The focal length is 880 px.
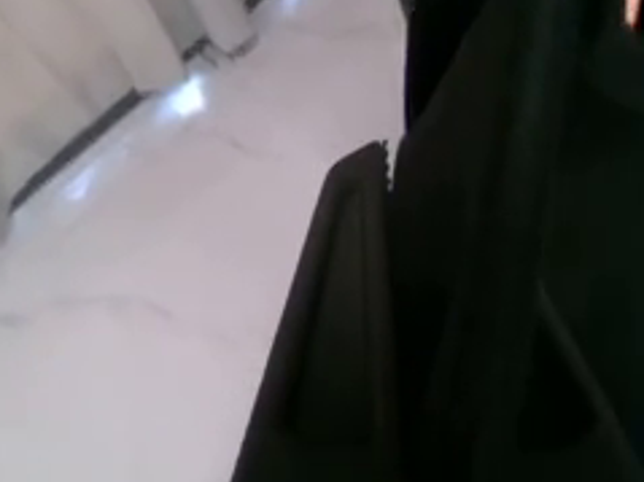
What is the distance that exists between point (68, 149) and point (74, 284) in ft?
0.892

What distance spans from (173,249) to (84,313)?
176 mm

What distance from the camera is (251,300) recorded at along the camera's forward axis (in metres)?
1.339

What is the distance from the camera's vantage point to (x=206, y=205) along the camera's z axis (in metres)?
1.457

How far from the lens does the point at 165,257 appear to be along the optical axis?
1.430 m

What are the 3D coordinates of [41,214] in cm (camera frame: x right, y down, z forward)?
(-49.5, -4.9, 155.7)

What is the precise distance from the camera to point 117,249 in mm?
1465

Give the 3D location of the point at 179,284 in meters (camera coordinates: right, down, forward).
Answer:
(-0.224, 0.067, 1.393)

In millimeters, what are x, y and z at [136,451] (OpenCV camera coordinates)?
(-264, 300, 1271)

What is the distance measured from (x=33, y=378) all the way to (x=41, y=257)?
0.225 metres

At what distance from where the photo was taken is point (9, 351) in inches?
56.23

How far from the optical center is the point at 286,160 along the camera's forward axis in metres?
1.456

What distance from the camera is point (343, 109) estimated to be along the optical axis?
4.832ft

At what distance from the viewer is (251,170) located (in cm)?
146.4

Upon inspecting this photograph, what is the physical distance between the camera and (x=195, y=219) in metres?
1.450
